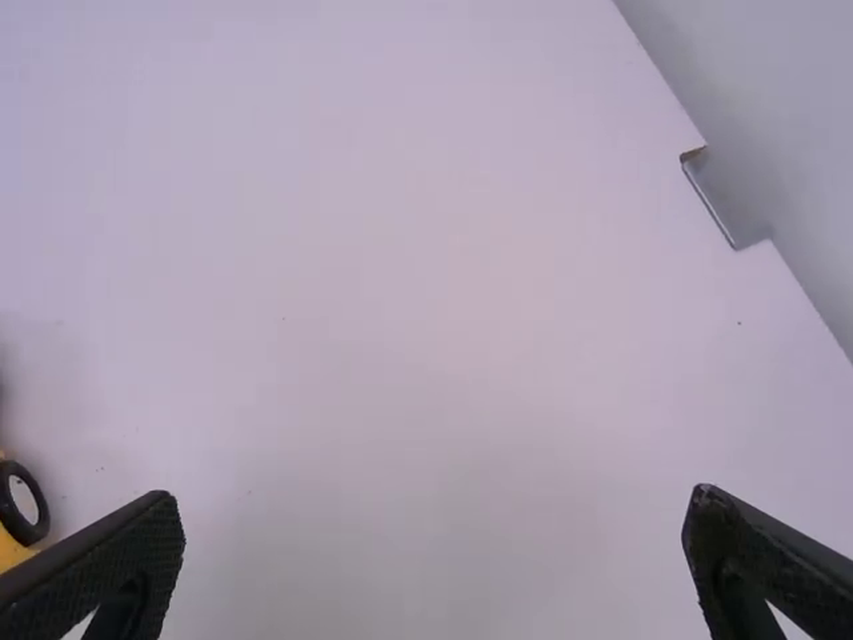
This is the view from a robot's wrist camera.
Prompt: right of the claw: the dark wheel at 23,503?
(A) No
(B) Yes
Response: A

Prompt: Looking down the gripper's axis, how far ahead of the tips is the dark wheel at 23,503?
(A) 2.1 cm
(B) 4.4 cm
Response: B

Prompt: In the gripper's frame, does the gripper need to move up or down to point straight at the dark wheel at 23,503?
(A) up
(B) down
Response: B

